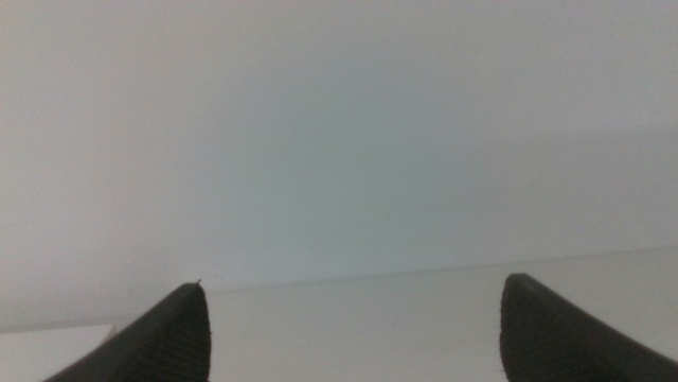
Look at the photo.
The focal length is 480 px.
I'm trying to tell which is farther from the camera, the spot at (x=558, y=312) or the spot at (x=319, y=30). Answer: spot at (x=319, y=30)
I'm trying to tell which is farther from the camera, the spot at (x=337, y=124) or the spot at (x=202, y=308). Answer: spot at (x=337, y=124)
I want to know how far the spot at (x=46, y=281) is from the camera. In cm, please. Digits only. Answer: 65.4
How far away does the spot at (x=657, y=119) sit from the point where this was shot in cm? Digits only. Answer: 63.3
